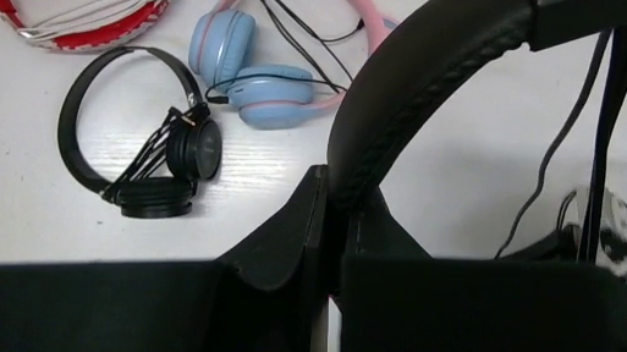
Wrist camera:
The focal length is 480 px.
When packing a bag, which of the headphones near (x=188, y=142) or the padded ear cup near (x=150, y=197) is the bulkier item to fit in?
a) the padded ear cup b) the headphones
b

If arms enter from the left and right edges of the photo and the nearer arm always does the grasp, should the left arm take the headphones?
a) no b) yes
b

Which should you avoid if you want the larger object, the padded ear cup or the headphones?
a) the padded ear cup b) the headphones
a

